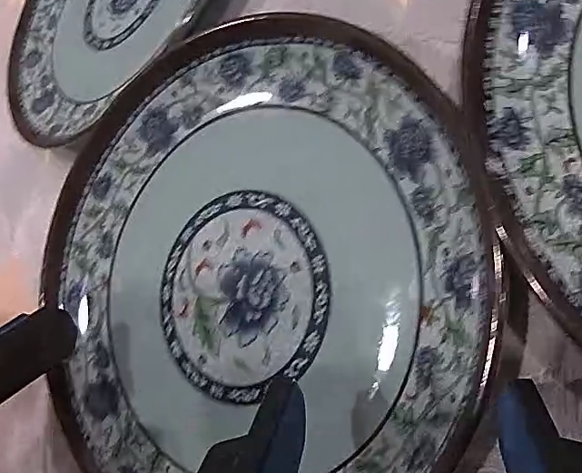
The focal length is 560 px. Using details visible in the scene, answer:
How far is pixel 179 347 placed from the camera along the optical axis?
189 millimetres

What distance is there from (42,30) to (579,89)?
29.1 centimetres

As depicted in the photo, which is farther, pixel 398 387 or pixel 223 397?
pixel 223 397

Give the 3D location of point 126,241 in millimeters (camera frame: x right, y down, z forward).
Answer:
(-64, 2, 211)

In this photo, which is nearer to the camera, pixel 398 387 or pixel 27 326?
pixel 398 387

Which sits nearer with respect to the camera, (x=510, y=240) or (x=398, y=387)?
(x=510, y=240)

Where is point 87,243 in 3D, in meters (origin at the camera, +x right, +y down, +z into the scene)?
(-0.084, 0.003, 0.219)

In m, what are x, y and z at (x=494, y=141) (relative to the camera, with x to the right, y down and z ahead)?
(0.049, -0.024, 0.128)

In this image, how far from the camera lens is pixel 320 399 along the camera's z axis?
0.16 meters

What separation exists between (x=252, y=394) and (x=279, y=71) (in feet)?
0.34

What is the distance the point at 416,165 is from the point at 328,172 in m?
0.03

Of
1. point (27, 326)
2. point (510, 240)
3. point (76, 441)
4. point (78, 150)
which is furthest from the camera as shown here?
point (78, 150)

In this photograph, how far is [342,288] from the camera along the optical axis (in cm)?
15.9

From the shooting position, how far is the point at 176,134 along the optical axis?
0.20 meters

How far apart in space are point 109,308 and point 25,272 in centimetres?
7.9

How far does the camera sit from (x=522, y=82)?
0.13 m

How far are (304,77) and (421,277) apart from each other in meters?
0.07

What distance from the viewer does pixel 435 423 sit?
0.427 ft

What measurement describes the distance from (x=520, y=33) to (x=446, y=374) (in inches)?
3.59

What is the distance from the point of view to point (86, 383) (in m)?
0.21

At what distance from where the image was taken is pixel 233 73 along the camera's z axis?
190 mm

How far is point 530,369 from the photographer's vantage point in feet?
0.41

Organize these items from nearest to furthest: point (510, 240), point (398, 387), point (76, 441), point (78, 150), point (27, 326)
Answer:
point (510, 240)
point (398, 387)
point (27, 326)
point (76, 441)
point (78, 150)
